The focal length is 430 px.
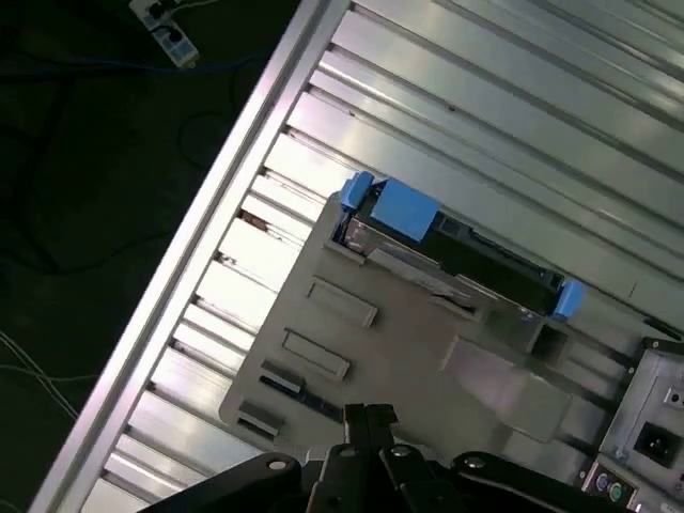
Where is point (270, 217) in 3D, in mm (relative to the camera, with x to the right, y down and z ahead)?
(-57, -36, 352)

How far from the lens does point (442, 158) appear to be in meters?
0.358

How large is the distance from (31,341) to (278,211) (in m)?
1.165

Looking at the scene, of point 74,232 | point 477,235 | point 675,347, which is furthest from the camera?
point 74,232

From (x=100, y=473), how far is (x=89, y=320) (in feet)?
3.137

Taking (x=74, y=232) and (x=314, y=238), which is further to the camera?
(x=74, y=232)

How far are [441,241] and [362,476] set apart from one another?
12.0 cm

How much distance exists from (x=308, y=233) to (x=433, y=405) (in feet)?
0.564

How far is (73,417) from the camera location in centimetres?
115.2

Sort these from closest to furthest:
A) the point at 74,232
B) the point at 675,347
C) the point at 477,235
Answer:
the point at 477,235 → the point at 675,347 → the point at 74,232

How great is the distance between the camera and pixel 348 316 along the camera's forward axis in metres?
0.335

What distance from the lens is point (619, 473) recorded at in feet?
1.029

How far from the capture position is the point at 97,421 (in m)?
0.345

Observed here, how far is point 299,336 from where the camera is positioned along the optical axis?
33.4 cm

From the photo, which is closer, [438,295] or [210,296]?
[438,295]

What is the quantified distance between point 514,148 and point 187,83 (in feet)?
3.550

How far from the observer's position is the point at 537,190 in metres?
0.353

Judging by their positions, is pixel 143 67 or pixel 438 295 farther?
pixel 143 67

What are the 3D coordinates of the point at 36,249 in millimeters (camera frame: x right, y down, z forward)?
(-836, -32, 1159)

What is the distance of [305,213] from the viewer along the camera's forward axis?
1.154 feet

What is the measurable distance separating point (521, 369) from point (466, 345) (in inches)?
3.98

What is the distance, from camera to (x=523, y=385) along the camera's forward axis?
0.668 ft

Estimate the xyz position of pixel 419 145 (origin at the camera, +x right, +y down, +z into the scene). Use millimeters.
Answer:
(68, -97, 358)
